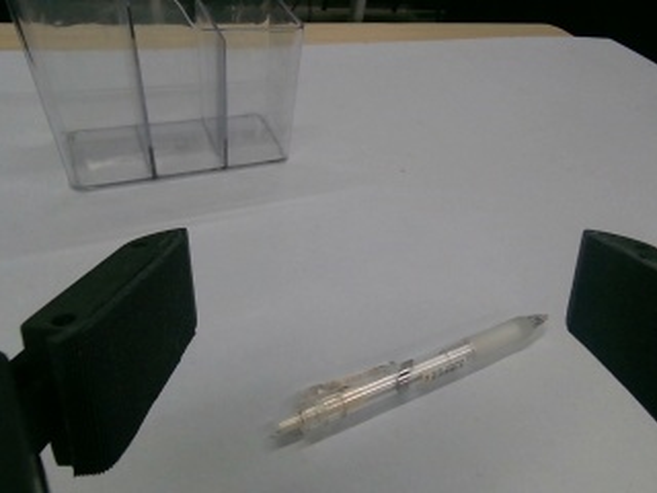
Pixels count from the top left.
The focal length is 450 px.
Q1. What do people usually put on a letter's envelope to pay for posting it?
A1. A postage stamp

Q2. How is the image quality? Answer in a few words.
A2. Slightly soft and grainy, dim lighting

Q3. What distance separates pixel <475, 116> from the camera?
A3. Depth: 36.3 centimetres.

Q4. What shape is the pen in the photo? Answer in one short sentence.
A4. It is long and thin, with a tapered tip.

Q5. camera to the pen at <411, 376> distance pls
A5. Roughly 20.0 centimetres.

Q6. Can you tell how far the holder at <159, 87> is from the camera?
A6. It's 23.1 centimetres away.

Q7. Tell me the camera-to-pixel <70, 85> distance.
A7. The camera is 21.7 centimetres from pixel <70, 85>.

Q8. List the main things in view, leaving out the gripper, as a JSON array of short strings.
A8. ["pen", "clear plastic container with compartments", "white tabletop"]

